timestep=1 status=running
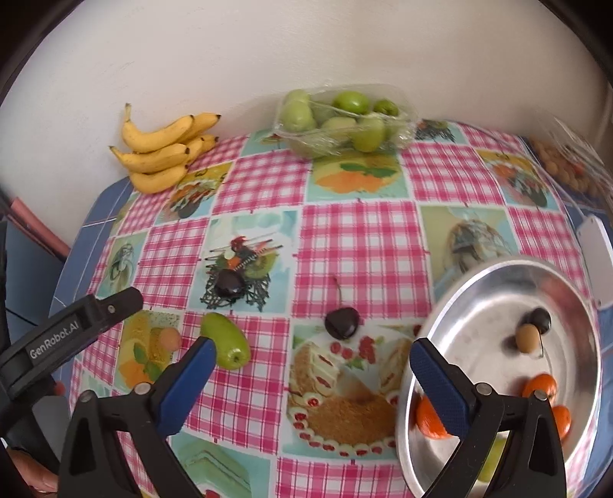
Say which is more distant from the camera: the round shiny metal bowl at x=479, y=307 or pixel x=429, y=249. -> pixel x=429, y=249
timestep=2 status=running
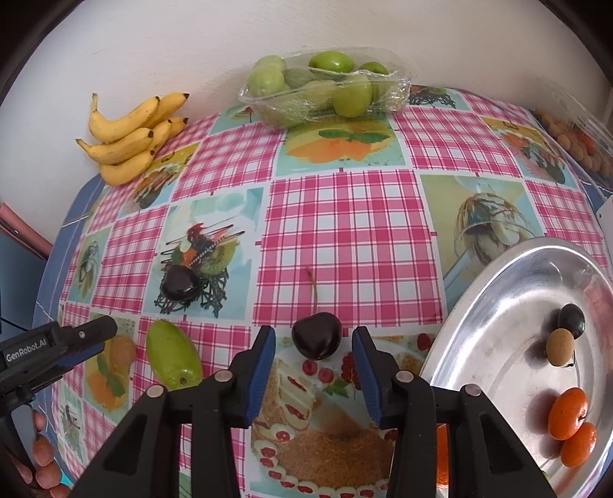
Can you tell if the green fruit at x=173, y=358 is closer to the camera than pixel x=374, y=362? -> no
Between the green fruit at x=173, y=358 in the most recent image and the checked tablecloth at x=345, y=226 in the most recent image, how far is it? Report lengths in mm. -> 146
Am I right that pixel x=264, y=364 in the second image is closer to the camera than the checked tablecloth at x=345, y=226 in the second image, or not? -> yes
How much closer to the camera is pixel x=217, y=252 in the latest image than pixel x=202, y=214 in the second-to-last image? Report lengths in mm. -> 107
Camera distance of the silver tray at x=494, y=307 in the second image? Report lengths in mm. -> 112
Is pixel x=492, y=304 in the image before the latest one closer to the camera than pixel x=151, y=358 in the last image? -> no
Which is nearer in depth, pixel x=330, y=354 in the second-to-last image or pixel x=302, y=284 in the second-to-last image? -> pixel x=330, y=354 in the second-to-last image
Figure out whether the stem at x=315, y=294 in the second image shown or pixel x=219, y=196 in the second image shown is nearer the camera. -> stem at x=315, y=294 in the second image shown
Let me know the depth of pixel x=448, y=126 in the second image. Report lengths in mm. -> 190
